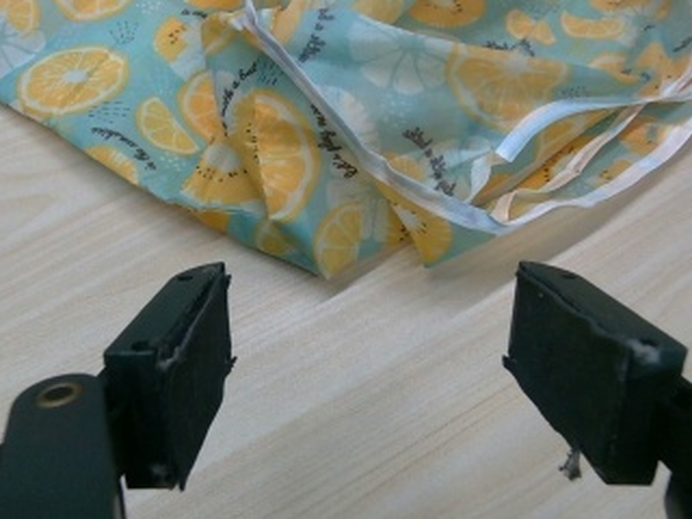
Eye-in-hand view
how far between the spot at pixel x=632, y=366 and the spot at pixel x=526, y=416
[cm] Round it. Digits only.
11
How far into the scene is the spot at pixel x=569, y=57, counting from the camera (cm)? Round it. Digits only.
24
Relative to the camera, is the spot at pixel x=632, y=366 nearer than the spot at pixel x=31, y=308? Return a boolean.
True
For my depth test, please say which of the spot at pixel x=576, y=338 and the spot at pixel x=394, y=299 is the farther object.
spot at pixel x=394, y=299
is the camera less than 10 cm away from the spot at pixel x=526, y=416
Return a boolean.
False
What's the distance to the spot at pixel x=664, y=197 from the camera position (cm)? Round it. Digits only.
21
